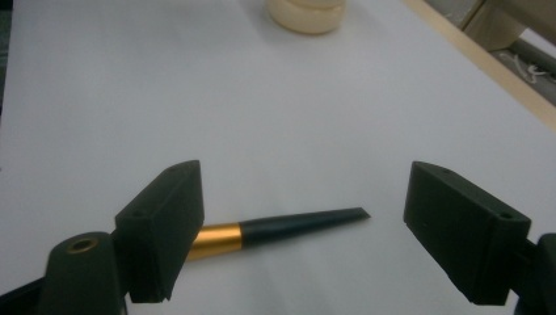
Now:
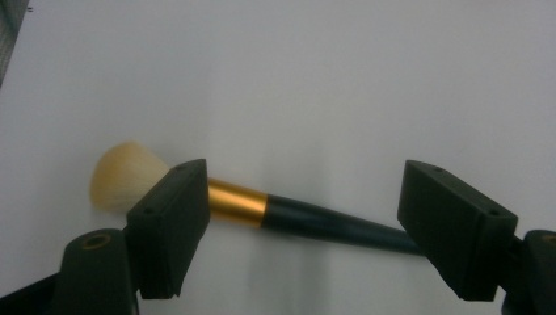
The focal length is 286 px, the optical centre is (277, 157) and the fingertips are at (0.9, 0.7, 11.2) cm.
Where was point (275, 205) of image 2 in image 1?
[247, 226]
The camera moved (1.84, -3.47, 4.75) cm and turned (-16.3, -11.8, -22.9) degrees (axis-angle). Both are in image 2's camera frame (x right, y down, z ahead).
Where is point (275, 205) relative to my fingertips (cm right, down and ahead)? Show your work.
Match in image 1: (247, 226)
Lens distortion: small
Corrected for the turn = (247, 226) rotated by (16.3, 11.8, 22.9) degrees = (297, 140)
Shift in y = 140 - 205 = -65 px
Pixels from centre = 140 - 157 = -17 px
Depth = (focal length * move down - pixels from centre * move ahead) / shift = (286 * (-3.47) - (-17) * 4.75) / (-65) = (-992.42 - (-80.75)) / (-65) = -911.67 / (-65) = 14.0 cm
Right of the camera = (x - centre x) * depth / focal length = (275 - 277) * 14.0 / 286 = -0.1 cm
Down from the camera = (y - centre y) * depth / focal length = (205 - 157) * 14.0 / 286 = 2.3 cm
Offset = (right, down, depth) - fingertips = (-0.1, 2.3, 14.0) - (0.9, 0.7, 11.2) = (-1.0, 1.6, 2.8) cm
If I closed now, would that point be between the fingertips? no
